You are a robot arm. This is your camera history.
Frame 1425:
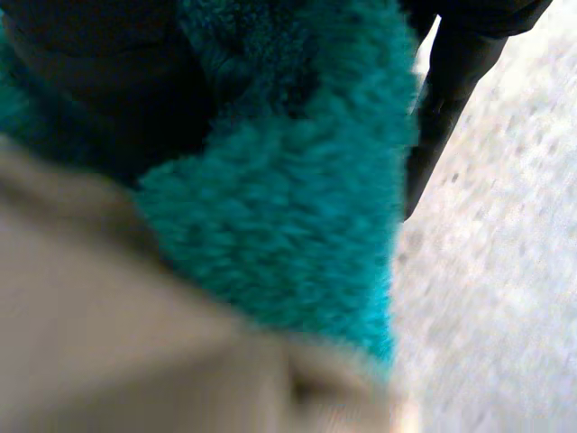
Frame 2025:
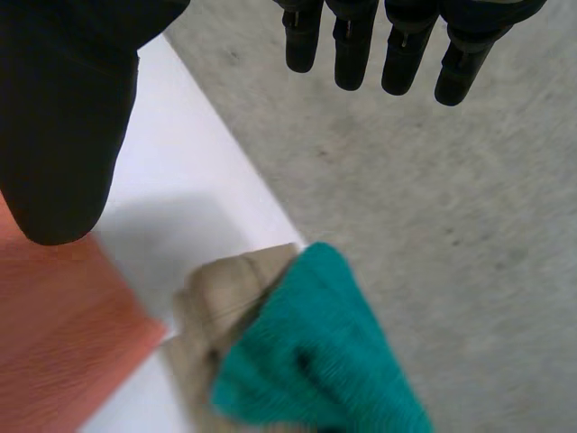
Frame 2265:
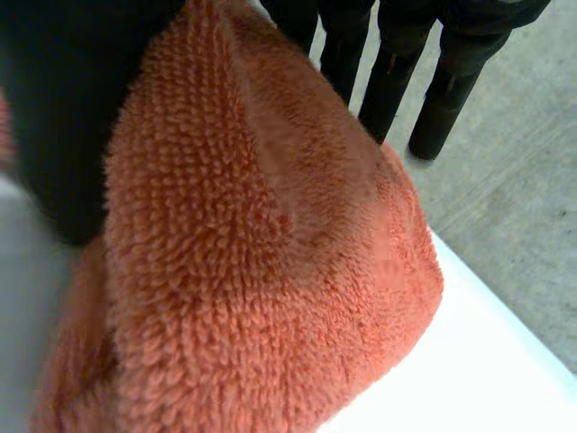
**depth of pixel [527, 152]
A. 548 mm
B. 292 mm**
A

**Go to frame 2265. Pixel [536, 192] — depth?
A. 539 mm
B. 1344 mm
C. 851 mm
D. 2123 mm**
A

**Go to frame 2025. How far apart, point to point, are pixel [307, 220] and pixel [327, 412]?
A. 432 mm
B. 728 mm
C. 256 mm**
A

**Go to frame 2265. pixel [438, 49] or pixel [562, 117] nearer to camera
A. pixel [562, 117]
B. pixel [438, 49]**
A

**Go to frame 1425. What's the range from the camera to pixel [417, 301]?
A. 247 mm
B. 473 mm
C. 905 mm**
B

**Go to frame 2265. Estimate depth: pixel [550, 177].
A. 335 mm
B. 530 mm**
B

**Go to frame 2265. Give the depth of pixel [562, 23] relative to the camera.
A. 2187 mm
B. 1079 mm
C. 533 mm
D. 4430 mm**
C

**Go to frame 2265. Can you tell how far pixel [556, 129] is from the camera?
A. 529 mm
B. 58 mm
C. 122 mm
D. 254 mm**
A

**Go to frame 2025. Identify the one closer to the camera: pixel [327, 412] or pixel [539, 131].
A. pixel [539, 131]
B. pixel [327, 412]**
B

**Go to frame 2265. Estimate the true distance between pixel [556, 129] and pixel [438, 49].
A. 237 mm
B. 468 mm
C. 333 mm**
A

